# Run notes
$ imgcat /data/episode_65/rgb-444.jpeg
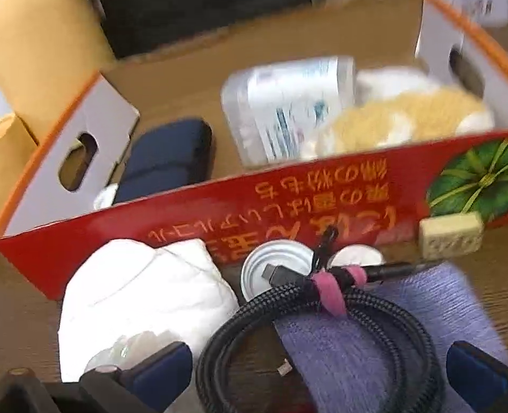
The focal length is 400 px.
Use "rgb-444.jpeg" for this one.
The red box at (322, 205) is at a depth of 18.5 centimeters.
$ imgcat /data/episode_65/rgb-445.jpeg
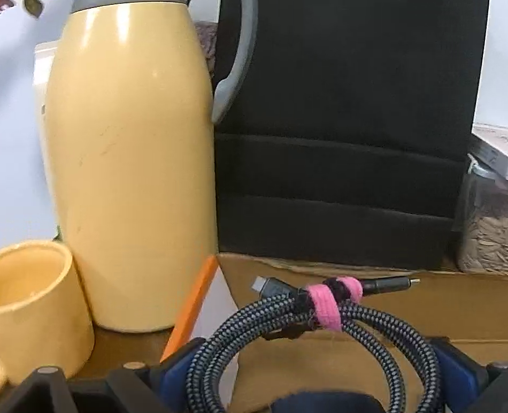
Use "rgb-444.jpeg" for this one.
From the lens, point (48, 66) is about 36.5 centimeters away.
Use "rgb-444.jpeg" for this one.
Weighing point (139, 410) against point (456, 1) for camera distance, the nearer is point (139, 410).
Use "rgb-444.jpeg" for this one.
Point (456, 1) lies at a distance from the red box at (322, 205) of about 36.6 centimeters.
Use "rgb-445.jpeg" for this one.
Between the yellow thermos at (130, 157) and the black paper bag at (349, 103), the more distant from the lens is the black paper bag.
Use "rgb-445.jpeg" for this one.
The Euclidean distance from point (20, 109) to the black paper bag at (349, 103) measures 52.0 centimeters.
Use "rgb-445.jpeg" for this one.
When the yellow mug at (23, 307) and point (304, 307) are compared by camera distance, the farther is the yellow mug at (23, 307).
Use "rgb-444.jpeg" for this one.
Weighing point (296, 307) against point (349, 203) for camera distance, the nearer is point (296, 307).
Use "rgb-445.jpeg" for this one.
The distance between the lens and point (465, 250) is 38.1 centimeters.
